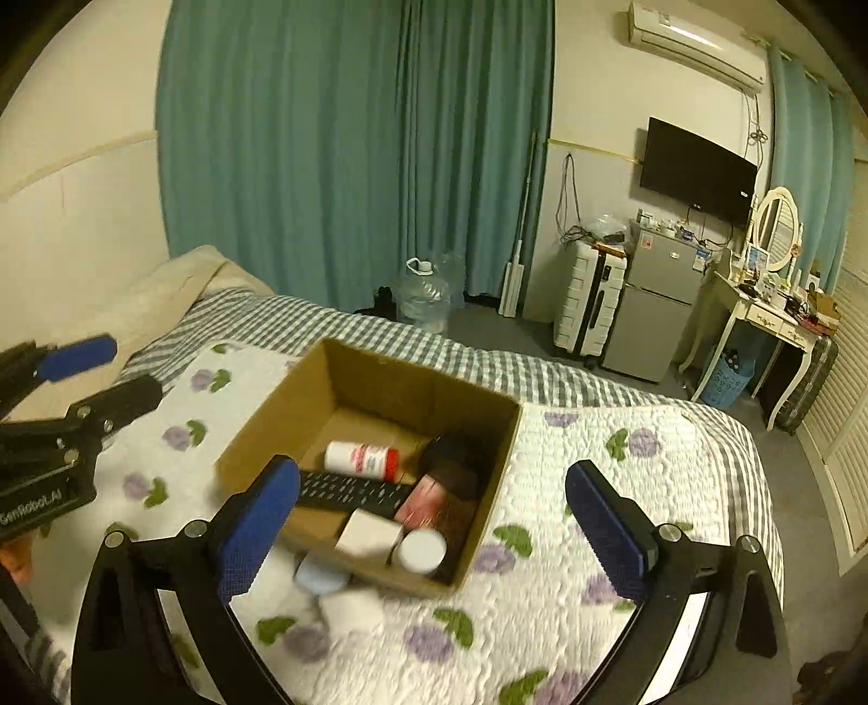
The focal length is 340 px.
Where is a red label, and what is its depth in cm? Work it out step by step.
Pixel: (359, 460)
Edges: (348, 458), (387, 462)
Apparent span = √((387 - 348)² + (462 - 458)²) = 39 px
Real span ≈ 4.0 cm
Depth = focal length · real span / apparent span = 340 · 4.0 / 39 = 34.9 cm
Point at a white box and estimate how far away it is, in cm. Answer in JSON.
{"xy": [369, 534], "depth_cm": 27.8}
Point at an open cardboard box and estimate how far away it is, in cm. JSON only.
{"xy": [271, 412], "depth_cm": 28.8}
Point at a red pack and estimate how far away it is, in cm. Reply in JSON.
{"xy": [423, 501], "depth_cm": 31.0}
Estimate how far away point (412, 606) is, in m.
0.250
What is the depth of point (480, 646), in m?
0.205
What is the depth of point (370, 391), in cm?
37.4
